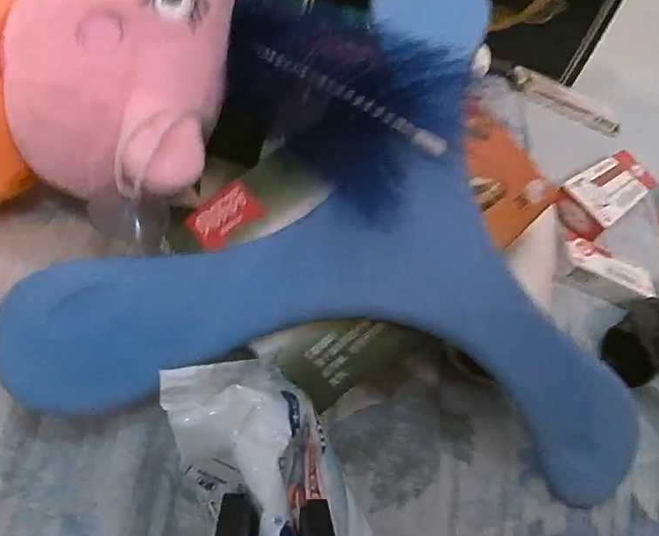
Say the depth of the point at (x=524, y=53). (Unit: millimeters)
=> About 425 mm.
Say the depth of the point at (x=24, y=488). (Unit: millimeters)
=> About 151 mm.
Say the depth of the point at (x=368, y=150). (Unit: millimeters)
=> About 186 mm.
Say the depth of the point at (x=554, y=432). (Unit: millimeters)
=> About 189 mm.
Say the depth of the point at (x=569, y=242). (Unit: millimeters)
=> About 294 mm.
